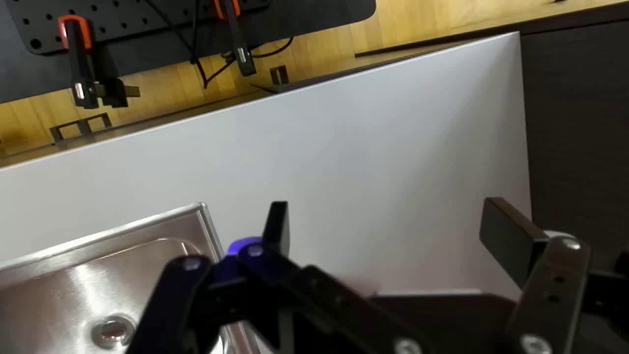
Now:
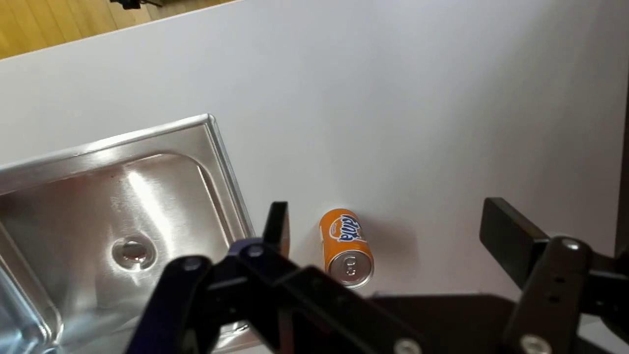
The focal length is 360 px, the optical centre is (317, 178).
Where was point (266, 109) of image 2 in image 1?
[251, 197]
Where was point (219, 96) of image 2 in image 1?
[210, 187]
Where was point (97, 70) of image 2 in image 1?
[99, 169]
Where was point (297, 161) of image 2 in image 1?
hidden
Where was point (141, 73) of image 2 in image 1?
[140, 170]
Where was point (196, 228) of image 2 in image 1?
hidden
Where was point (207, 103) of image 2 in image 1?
[199, 193]
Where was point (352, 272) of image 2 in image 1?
hidden
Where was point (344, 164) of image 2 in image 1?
[317, 239]
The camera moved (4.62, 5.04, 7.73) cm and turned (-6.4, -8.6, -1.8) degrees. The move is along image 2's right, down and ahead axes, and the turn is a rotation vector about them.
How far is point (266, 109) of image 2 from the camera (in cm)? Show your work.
Match in image 1: (251, 197)
Lens distortion: small
With the camera's turn undone = (251, 197) rotated by (6.4, 8.6, 1.8) degrees = (306, 155)
Shift in y = 155 - 109 = 46 px
Pixels from centre = 155 - 178 = -23 px
Depth = (focal length × move down - pixels from centre × move ahead) / shift = (360 × 5.04 - (-23) × 7.73) / 46 = (1814.4 - (-177.79)) / 46 = 1992.19 / 46 = 43.3 cm
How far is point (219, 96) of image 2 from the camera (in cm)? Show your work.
Match in image 1: (210, 187)
Lens distortion: small
With the camera's turn undone = (210, 187) rotated by (6.4, 8.6, 1.8) degrees = (267, 145)
Shift in y = 145 - 96 = 49 px
Pixels from centre = 145 - 178 = -33 px
Depth = (focal length × move down - pixels from centre × move ahead) / shift = (360 × 5.04 - (-33) × 7.73) / 49 = (1814.4 - (-255.09)) / 49 = 2069.49 / 49 = 42.2 cm
